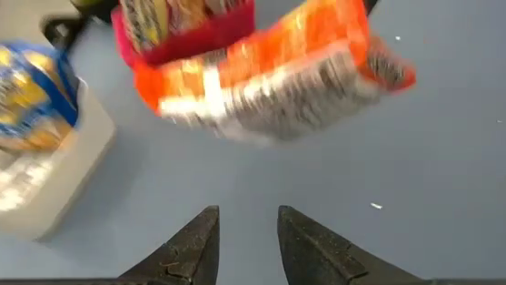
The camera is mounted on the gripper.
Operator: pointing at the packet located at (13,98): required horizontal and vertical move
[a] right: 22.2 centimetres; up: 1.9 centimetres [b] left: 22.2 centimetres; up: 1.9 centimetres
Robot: [b]
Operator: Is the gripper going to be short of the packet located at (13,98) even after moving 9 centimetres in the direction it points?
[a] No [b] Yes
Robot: [b]
